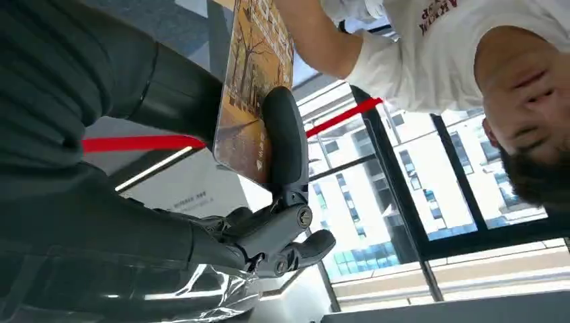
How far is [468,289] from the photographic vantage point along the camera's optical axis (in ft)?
10.224

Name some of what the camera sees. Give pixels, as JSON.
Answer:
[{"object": "card", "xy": [251, 87]}]

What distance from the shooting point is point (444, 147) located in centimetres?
307.2

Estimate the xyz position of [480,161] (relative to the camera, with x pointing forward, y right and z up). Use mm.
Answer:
(2922, 1979, 25)

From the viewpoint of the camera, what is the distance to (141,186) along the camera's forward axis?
3926mm

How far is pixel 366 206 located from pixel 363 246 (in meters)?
0.529

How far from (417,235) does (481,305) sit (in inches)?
33.48

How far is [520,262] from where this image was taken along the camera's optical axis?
292.4 centimetres

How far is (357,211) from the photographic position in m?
3.748

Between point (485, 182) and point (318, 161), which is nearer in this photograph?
point (485, 182)

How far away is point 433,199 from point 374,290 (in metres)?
1.433

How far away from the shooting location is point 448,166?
3.085 meters

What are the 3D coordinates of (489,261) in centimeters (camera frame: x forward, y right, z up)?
(304.5, 215.9, -103.4)

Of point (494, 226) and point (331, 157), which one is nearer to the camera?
point (494, 226)

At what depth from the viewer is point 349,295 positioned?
12.648 ft

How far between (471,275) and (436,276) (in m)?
0.346

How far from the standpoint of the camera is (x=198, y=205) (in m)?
3.576
